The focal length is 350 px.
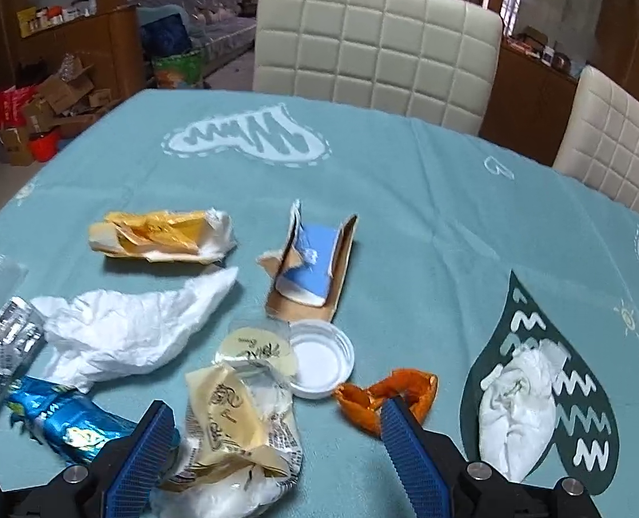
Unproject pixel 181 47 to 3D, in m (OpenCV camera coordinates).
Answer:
(-0.942, -1.614, 2.118)

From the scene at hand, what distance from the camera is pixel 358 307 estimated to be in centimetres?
20.2

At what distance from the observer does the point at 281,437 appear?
0.129 metres

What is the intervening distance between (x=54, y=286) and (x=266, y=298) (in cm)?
14.3

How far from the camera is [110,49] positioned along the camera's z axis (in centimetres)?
154.3

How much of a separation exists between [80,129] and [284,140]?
2.065 m

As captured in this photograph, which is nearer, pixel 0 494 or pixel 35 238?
pixel 0 494

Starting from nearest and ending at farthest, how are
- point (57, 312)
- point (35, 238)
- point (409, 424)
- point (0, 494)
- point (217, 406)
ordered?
point (0, 494), point (409, 424), point (217, 406), point (57, 312), point (35, 238)

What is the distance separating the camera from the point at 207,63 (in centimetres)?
263.7

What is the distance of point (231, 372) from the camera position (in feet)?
0.425

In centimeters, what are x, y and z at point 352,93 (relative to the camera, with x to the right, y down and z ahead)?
(6.1, -27.9, 54.5)

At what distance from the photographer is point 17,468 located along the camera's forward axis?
3.93 inches

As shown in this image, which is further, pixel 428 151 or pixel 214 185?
pixel 428 151

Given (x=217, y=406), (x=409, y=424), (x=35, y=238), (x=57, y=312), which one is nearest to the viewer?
(x=409, y=424)

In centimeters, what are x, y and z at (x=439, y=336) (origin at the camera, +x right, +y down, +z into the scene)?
(7.2, 4.4, 19.6)

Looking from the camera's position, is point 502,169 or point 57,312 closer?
point 57,312

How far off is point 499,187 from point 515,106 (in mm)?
1662

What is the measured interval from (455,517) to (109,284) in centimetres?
21.2

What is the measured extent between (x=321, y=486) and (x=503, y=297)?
0.179 m

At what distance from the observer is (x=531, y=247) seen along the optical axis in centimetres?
28.0

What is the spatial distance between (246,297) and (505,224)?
0.245 metres

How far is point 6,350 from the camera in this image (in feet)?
0.410

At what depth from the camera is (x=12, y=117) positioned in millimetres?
1449
